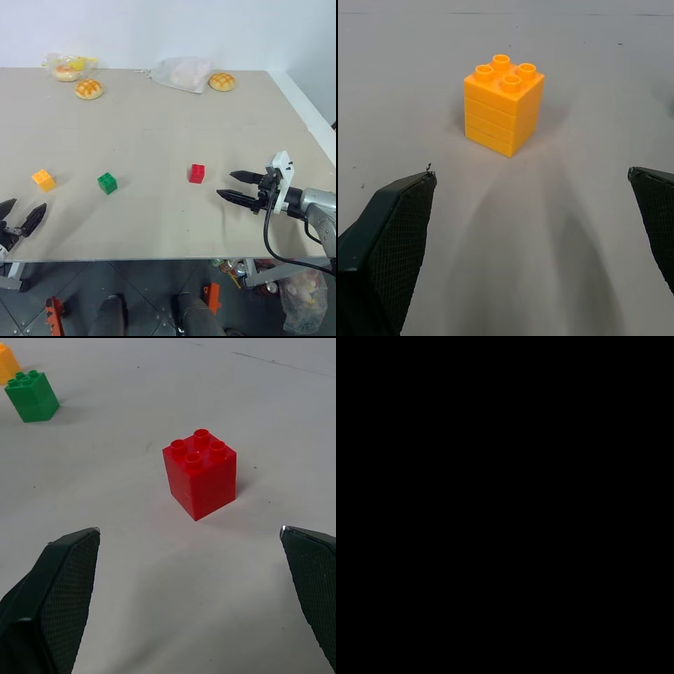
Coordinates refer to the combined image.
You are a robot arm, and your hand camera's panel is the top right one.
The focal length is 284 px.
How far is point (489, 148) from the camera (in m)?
0.161
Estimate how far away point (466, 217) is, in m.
0.127
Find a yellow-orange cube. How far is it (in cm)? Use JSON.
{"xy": [503, 104], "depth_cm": 13.8}
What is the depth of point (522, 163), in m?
0.155
